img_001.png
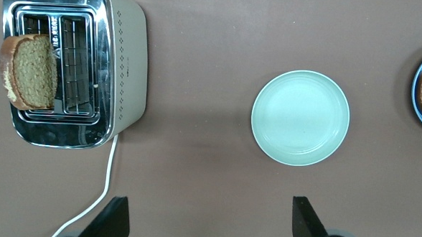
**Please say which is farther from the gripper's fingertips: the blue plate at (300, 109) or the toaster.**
The blue plate.

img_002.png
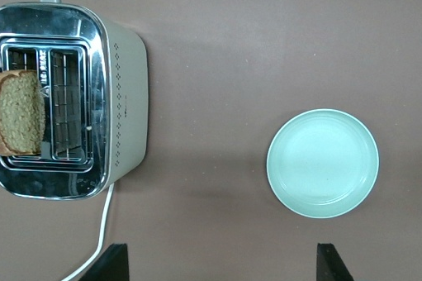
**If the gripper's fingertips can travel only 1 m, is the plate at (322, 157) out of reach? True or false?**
False.

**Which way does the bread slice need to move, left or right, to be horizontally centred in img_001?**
Right.

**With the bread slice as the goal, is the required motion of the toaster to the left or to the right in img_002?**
Left.

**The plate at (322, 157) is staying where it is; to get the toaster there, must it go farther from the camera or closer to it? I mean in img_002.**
Farther.

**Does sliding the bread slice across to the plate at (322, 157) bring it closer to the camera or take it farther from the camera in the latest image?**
Farther.

